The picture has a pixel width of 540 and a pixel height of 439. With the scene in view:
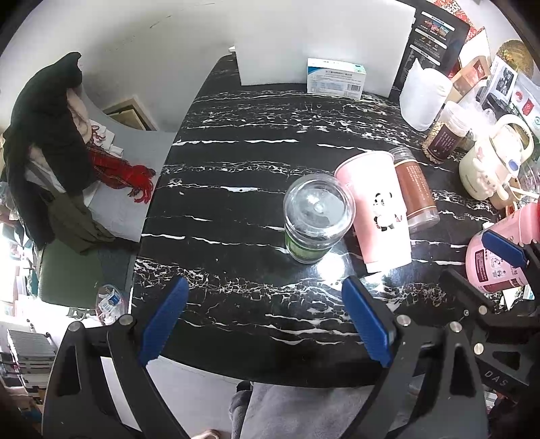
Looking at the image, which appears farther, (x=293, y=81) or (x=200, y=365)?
(x=293, y=81)

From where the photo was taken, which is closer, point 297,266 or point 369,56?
point 297,266

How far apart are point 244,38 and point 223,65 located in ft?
0.671

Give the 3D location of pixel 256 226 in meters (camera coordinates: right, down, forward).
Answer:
(-0.014, 0.015, 0.294)

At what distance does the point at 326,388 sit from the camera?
0.200 meters

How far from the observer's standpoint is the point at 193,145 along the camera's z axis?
366 mm

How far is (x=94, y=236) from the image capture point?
607mm

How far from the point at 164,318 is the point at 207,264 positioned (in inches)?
8.01

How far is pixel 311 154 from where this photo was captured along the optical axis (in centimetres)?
32.8

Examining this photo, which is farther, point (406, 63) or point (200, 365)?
point (406, 63)

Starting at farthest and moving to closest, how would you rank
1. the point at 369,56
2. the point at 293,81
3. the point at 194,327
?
the point at 293,81
the point at 369,56
the point at 194,327

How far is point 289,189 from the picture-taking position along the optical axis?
0.165 meters

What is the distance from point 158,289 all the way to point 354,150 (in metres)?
0.393

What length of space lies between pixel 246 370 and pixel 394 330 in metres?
0.241

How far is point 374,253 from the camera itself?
0.207 m

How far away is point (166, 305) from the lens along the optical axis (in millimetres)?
85

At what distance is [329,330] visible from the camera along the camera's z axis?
0.759ft

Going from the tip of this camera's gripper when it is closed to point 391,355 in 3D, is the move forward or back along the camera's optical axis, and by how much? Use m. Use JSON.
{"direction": "back", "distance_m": 0.079}

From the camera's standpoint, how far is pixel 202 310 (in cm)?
25.8

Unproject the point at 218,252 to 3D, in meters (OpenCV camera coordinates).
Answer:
(-0.068, 0.051, 0.286)

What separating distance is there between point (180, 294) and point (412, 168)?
12.03 inches

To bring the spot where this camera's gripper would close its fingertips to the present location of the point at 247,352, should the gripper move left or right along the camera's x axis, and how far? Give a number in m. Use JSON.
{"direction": "left", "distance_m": 0.024}

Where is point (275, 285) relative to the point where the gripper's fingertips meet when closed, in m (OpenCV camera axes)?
(0.012, 0.055, 0.131)

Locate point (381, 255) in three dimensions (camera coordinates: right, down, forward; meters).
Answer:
(0.128, 0.043, 0.203)

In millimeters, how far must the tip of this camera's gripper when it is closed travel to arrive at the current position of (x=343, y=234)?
68

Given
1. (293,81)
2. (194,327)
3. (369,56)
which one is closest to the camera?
(194,327)

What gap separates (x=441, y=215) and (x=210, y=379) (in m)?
1.224
